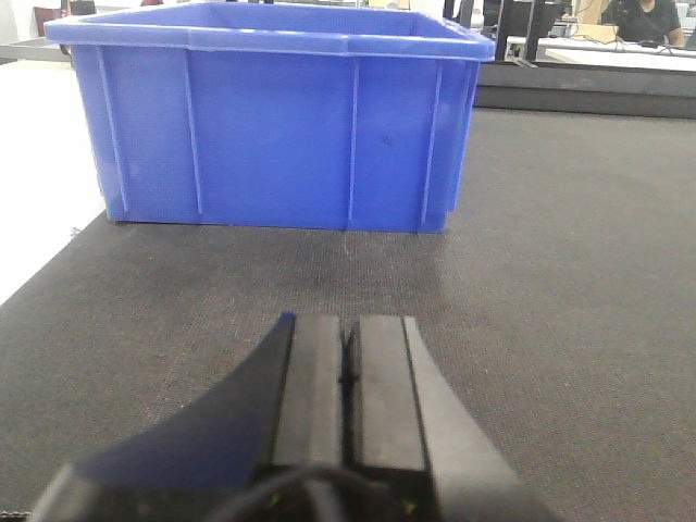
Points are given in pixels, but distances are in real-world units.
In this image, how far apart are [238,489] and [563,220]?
0.55m

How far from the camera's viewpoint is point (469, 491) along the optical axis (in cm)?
6.5

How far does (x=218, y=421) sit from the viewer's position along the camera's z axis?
3.03 inches

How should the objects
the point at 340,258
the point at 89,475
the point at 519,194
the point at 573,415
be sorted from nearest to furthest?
the point at 89,475, the point at 573,415, the point at 340,258, the point at 519,194

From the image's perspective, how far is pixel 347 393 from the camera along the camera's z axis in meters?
0.11

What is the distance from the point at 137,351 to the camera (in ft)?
1.10

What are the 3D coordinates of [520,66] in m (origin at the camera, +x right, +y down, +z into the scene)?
(0.352, -0.327, 1.036)

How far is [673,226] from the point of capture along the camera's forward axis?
1.823 feet

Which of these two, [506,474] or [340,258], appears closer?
[506,474]

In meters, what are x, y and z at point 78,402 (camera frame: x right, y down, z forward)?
(-0.139, 0.089, 0.293)

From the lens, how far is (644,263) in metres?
0.47

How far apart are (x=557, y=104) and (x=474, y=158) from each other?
1.377 feet

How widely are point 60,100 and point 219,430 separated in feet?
3.75

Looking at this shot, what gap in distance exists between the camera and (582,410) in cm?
30.2

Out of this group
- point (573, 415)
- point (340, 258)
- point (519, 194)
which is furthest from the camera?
point (519, 194)

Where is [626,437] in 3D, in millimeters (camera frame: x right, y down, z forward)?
(152, 105, 285)

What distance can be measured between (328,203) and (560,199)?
0.934 ft

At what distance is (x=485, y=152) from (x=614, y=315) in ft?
1.39

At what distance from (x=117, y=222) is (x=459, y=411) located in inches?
19.11

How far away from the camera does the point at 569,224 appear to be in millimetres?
548

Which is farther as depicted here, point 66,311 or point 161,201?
point 161,201

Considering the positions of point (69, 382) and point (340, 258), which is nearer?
point (69, 382)

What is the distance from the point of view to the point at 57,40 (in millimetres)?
408
